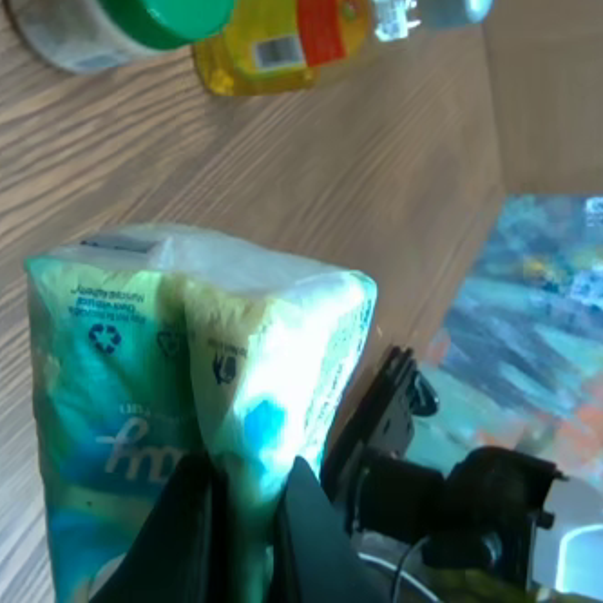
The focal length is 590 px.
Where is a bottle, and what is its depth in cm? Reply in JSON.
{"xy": [107, 6], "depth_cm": 22.7}
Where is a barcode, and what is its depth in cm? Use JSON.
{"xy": [276, 51], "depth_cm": 32.2}
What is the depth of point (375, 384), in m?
0.567
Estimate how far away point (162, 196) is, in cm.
34.4
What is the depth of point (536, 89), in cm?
76.0
